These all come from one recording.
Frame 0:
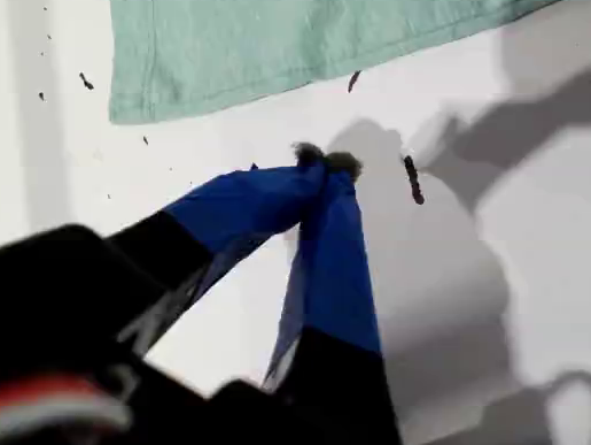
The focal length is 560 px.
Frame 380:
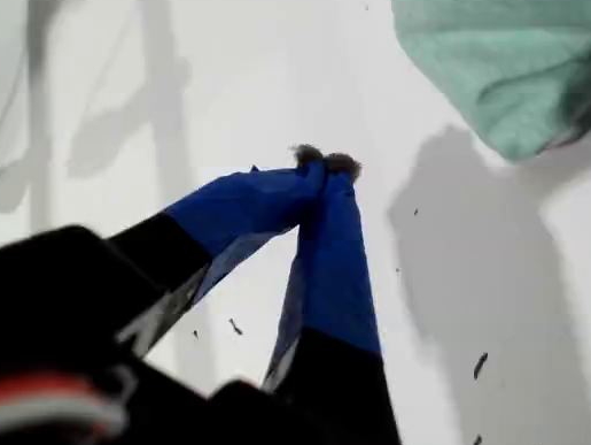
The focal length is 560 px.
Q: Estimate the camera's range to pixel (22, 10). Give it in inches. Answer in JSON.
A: {"result_in": 16.0}
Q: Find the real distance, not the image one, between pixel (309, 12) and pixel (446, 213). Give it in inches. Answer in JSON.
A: {"result_in": 4.6}
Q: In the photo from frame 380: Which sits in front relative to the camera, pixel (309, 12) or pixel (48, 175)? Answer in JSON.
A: {"result": "pixel (309, 12)"}
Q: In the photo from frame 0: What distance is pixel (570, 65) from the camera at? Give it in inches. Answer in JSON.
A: {"result_in": 5.7}
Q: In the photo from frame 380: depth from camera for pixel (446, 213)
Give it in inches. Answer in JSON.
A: {"result_in": 9.3}
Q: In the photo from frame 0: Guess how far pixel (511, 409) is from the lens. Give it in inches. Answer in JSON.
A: {"result_in": 6.7}
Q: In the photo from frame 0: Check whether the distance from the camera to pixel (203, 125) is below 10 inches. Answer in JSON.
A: {"result": true}
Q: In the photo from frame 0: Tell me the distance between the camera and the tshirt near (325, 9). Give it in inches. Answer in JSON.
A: {"result_in": 6.8}
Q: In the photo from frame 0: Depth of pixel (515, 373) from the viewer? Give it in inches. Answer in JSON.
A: {"result_in": 6.6}
